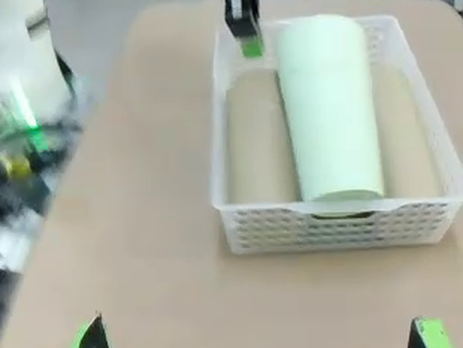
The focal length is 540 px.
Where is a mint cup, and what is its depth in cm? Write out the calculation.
Position in the image: (326, 105)
Opposite edges: (285, 115), (373, 105)
Size in pixels = sqrt((373 - 285)^2 + (115 - 105)^2) = 89 px
True size ≈ 7.3 cm
Depth = focal length * true size / size in pixels = 540 * 7.3 / 89 = 44.3 cm
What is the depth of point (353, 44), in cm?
44.5
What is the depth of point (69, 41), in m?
2.83
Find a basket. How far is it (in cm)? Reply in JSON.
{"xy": [332, 224], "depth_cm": 43.9}
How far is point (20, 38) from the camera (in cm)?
81.1
